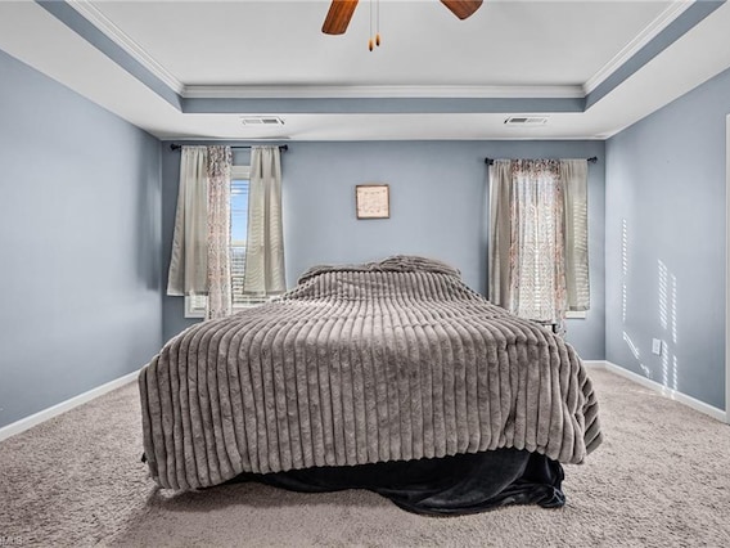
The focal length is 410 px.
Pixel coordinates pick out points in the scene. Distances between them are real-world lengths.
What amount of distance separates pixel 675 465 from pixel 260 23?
3293 mm

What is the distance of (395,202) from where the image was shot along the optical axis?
4117mm

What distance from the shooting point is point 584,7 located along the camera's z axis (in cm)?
230

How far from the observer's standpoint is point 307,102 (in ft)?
11.1

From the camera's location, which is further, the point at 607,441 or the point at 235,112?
the point at 235,112

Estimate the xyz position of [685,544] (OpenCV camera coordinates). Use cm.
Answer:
(110, 92, 135)

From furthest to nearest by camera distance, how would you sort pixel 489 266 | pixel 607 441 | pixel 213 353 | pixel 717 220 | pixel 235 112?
pixel 489 266
pixel 235 112
pixel 717 220
pixel 607 441
pixel 213 353

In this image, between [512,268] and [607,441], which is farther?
[512,268]

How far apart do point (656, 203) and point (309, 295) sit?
2896 millimetres

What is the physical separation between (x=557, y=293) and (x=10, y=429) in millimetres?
4326

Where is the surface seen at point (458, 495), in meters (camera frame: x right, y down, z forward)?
(0.36, 0.86, 1.57)

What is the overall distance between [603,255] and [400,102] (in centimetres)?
257

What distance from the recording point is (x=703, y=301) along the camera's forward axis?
9.02 ft

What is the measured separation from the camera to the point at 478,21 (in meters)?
2.43

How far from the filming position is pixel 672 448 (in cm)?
211

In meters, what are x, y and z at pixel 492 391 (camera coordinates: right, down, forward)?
(0.48, 0.44, 1.51)

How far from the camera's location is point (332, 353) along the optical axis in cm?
155

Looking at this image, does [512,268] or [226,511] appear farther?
[512,268]

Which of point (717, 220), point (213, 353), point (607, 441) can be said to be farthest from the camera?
point (717, 220)

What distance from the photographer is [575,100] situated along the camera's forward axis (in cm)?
337

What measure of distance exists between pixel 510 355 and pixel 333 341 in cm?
68

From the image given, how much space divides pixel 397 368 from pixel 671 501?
1261mm

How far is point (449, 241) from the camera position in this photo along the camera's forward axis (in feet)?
13.5
